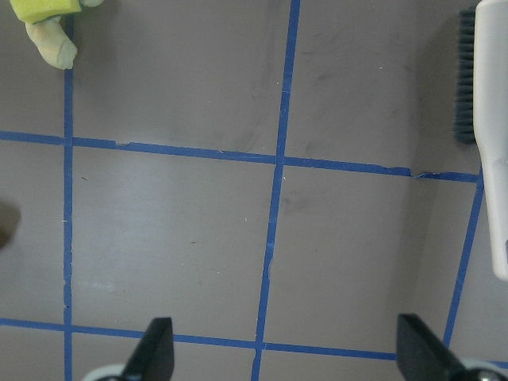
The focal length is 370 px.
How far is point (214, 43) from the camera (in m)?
0.402
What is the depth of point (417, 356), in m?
0.128
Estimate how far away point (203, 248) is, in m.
0.449
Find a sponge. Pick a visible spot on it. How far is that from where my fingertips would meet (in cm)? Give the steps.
Where the fingertips would meet: at (283, 324), depth: about 16.0 cm
Sponge: at (30, 11), depth: about 34.9 cm
Forward = object depth - fingertip depth = 34.9 - 16.0 = 18.9 cm
Right of the fingertips: about -22.6 cm
Down from the fingertips: about -23.0 cm
Total distance = sqrt(forward^2 + right^2 + down^2) = sqrt(18.9^2 + (-22.6)^2 + (-23.0)^2) = 37.4 cm
